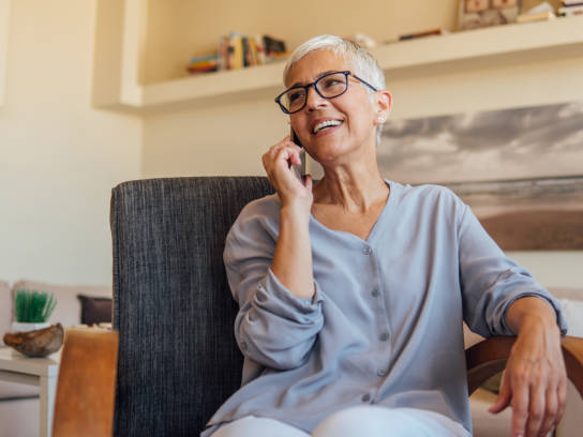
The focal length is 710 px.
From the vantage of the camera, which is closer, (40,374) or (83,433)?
(83,433)

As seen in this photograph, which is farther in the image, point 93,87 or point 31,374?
point 93,87

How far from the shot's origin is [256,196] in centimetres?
164

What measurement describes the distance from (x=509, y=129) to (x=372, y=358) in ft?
9.97

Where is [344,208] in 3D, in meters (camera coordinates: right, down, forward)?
(0.11, -0.02, 1.51)

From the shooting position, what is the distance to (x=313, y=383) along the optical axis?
1.30 meters

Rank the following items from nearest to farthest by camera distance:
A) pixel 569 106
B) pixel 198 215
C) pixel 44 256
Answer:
pixel 198 215, pixel 569 106, pixel 44 256

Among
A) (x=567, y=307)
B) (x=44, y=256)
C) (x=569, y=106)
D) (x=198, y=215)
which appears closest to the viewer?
(x=198, y=215)

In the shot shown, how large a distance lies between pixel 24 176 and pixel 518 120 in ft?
10.5

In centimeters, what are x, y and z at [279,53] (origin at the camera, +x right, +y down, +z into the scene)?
(-8, -113, 484)

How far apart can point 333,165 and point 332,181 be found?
45 millimetres

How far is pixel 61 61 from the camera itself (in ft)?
16.6

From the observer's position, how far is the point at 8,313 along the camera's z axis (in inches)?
160

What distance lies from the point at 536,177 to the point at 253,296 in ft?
9.81

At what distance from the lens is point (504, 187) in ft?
13.2

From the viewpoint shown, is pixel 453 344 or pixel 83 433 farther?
pixel 453 344

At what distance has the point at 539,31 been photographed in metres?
3.74

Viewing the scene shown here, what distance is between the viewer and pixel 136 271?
1482mm

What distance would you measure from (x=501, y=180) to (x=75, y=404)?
11.1 ft

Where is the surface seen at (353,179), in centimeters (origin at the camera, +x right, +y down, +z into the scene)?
(13, -8, 151)

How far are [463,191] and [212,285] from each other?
2859mm

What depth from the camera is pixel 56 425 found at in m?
1.01

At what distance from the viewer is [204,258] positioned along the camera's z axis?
154 cm
